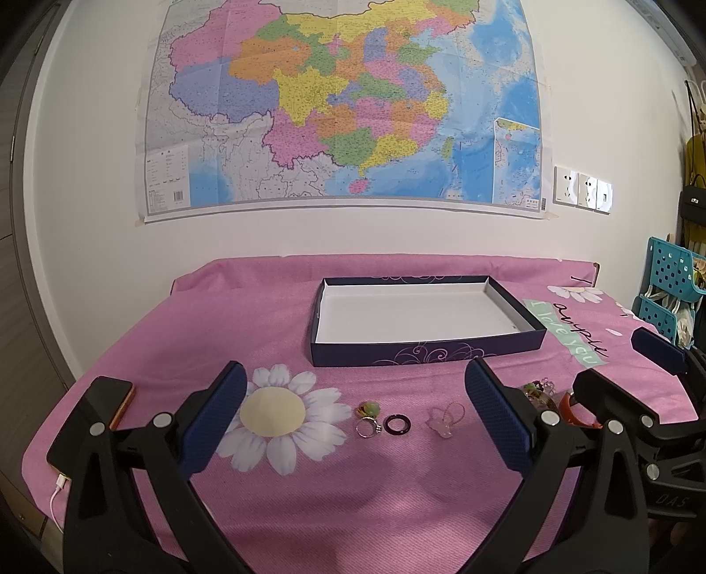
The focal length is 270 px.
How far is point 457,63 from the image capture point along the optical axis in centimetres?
38.1

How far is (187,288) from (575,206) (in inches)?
36.55

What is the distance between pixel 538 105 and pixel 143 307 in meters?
1.10

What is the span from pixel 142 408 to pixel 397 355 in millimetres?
287

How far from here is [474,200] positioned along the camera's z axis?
496mm

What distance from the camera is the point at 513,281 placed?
0.48m

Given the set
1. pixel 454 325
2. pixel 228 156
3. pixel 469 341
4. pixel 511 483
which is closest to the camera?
pixel 511 483

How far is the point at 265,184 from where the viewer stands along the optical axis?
479mm

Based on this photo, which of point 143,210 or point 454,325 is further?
point 143,210

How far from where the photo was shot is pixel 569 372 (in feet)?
0.80

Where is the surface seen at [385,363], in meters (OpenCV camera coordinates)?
(0.034, 0.087, 0.290)

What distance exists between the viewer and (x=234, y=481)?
5.85 inches

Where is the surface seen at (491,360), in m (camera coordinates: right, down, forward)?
(0.163, 0.091, 0.286)

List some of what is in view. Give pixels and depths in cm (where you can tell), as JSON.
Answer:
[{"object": "black ring", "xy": [397, 424]}, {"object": "silver ring", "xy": [367, 427]}, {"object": "dark blue box", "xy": [424, 351], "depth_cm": 28.4}]

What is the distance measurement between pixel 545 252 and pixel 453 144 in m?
0.34

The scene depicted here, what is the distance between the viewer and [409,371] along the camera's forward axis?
0.28 metres

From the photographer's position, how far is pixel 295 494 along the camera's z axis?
14.7 cm

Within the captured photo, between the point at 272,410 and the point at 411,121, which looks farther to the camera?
the point at 411,121
